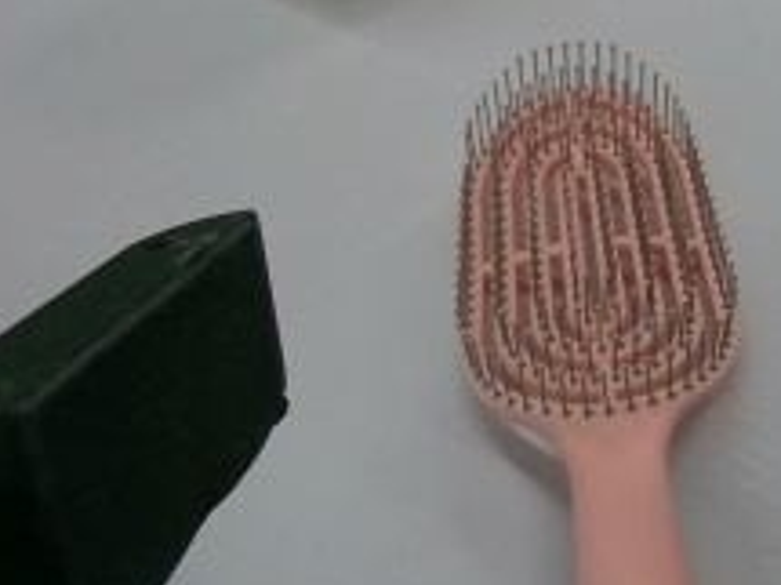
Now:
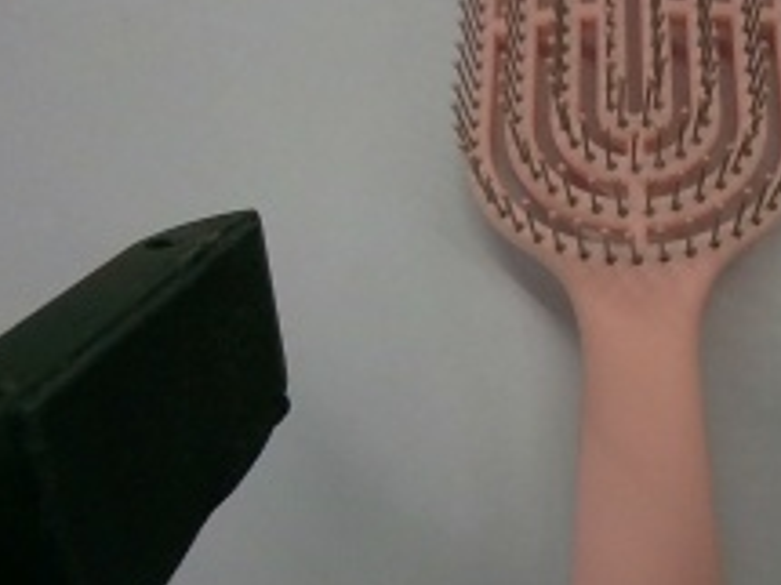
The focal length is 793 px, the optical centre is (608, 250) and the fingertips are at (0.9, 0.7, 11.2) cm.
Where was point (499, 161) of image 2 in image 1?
[492, 358]
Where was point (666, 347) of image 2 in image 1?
[641, 473]
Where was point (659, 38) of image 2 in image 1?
[612, 263]
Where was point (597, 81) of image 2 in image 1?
[566, 294]
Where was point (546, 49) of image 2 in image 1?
[524, 279]
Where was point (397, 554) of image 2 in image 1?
out of view
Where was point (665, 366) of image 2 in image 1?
[642, 490]
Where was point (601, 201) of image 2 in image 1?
[576, 376]
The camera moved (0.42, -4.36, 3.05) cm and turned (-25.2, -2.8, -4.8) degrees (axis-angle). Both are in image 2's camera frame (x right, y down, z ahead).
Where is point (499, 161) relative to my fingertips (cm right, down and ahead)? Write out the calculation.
Match in image 1: (492, 358)
Lens distortion: small
Corrected for the turn = (492, 358) rotated by (25.2, 2.8, 4.8) degrees = (534, -7)
Disparity in y = -7 - 161 = -168 px
Pixels from centre = -7 - 250 = -257 px
Depth = (focal length * move down - pixels from centre * move ahead) / disparity = (793 * (-4.36) - (-257) * 3.05) / (-168) = (-3457.48 - (-783.85)) / (-168) = -2673.63 / (-168) = 15.9 cm
Right of the camera = (x - centre x) * depth / focal length = (499 - 608) * 15.9 / 793 = -2.2 cm
Down from the camera = (y - centre y) * depth / focal length = (161 - 250) * 15.9 / 793 = -1.8 cm
Offset = (right, down, depth) - fingertips = (-2.2, -1.8, 15.9) - (0.9, 0.7, 11.2) = (-3.1, -2.5, 4.7) cm
Would closing now pinch that exact spot? no
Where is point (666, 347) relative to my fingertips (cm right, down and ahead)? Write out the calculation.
Match in image 1: (641, 473)
Lens distortion: small
Corrected for the turn = (641, 473) rotated by (25.2, 2.8, 4.8) degrees = (675, 121)
Disparity in y = 121 - 347 = -226 px
Pixels from centre = 121 - 250 = -129 px
Depth = (focal length * move down - pixels from centre * move ahead) / disparity = (793 * (-4.36) - (-129) * 3.05) / (-226) = (-3457.48 - (-393.45)) / (-226) = -3064.03 / (-226) = 13.6 cm
Right of the camera = (x - centre x) * depth / focal length = (666 - 608) * 13.6 / 793 = 1.0 cm
Down from the camera = (y - centre y) * depth / focal length = (347 - 250) * 13.6 / 793 = 1.7 cm
Offset = (right, down, depth) - fingertips = (1.0, 1.7, 13.6) - (0.9, 0.7, 11.2) = (0.1, 1.0, 2.4) cm
Would closing now pinch that exact spot? no
